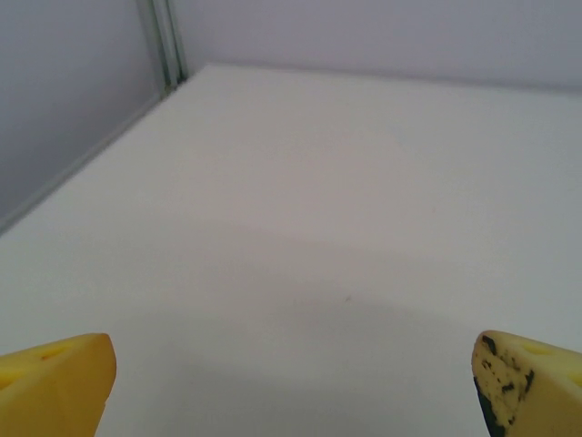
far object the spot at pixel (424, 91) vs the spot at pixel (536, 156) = The spot at pixel (424, 91)
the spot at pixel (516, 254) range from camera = 22 cm
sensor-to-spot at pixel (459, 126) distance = 35 cm
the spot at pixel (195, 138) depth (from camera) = 34 cm
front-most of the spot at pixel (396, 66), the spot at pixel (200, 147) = The spot at pixel (200, 147)
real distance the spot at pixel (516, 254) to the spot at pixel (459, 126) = 17 cm
